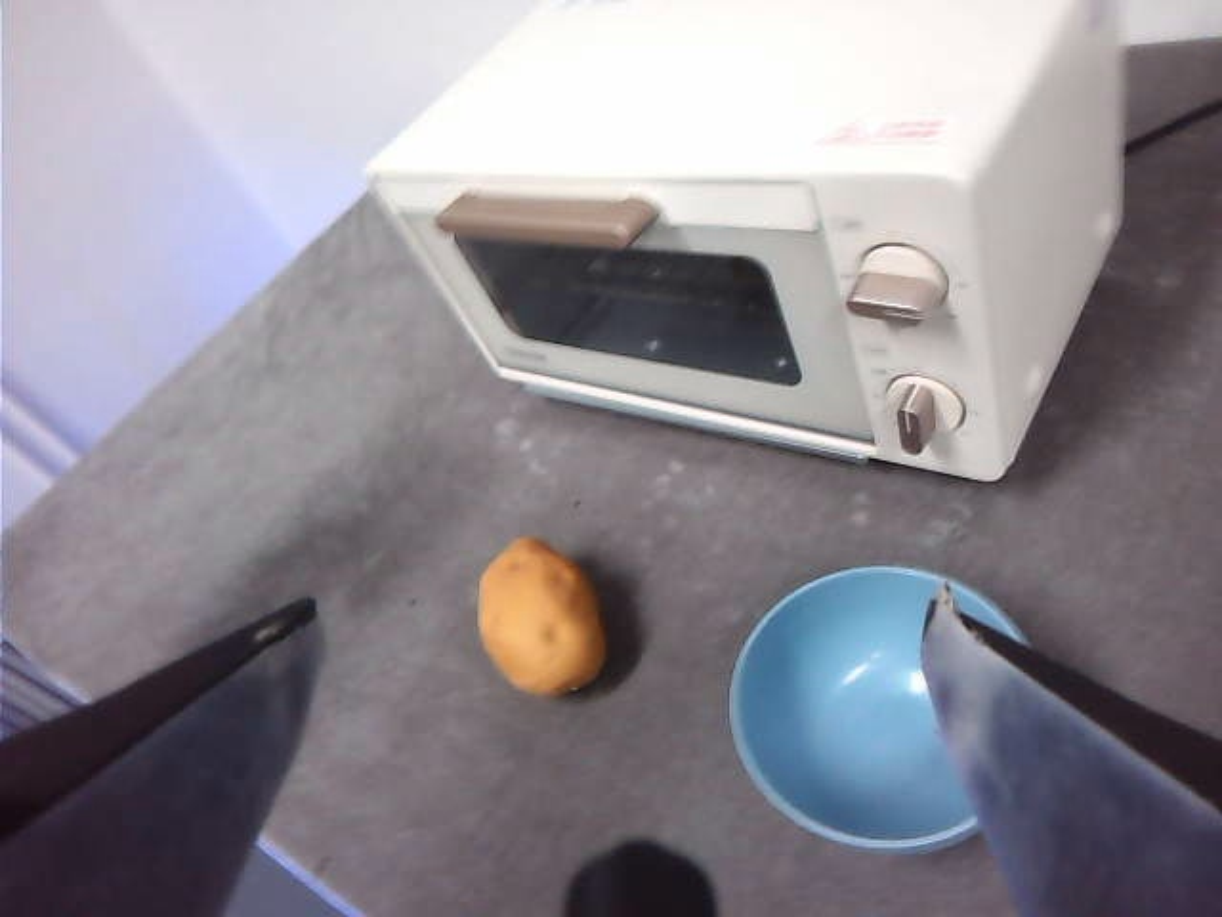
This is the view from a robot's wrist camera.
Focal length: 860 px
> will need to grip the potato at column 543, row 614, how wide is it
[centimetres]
Just about 6.7 cm.
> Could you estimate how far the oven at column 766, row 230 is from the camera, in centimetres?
Roughly 37.4 cm.
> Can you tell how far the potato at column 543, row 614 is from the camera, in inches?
Its depth is about 17.1 in.
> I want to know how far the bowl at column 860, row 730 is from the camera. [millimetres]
Depth: 389 mm.
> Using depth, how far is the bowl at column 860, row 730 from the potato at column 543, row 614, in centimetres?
I'd say 16.0 cm.
